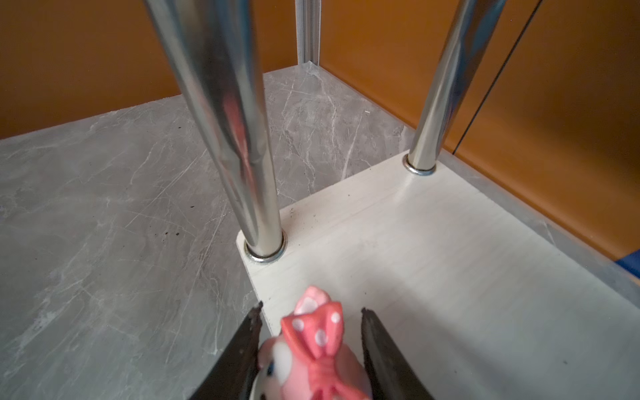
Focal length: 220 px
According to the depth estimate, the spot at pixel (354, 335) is 13 centimetres from the camera.
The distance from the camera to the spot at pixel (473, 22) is 13 centimetres.
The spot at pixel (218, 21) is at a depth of 6 centimetres.
